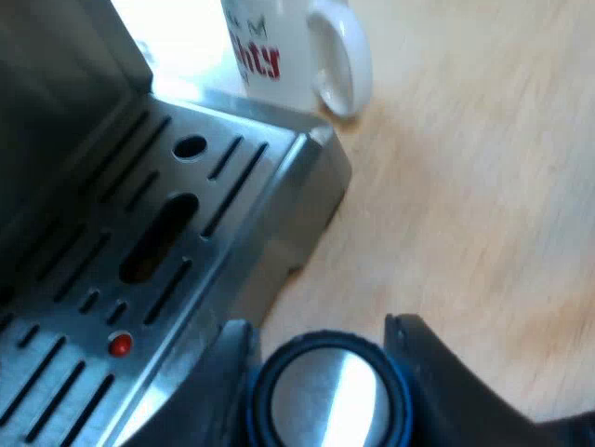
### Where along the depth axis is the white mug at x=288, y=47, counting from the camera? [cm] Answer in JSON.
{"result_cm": 35}

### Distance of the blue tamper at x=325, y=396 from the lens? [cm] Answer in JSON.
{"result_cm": 9}

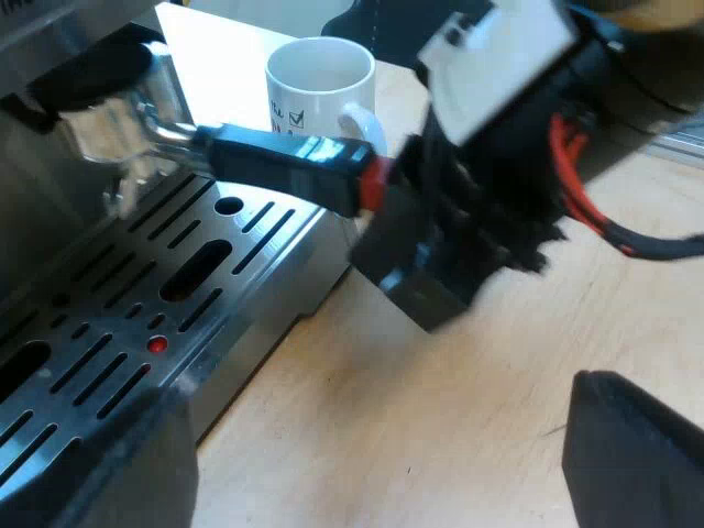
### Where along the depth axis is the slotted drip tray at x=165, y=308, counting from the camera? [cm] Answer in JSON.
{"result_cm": 37}

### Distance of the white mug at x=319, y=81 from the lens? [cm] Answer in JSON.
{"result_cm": 53}

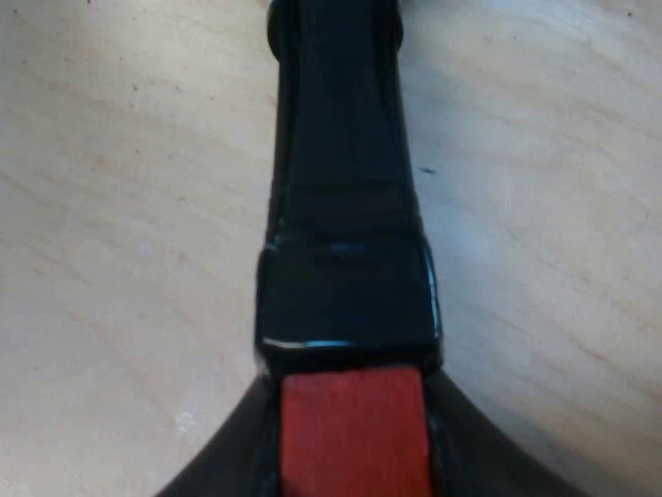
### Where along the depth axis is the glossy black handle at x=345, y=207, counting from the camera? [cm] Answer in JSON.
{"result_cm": 9}

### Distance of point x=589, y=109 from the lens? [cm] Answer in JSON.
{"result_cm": 16}

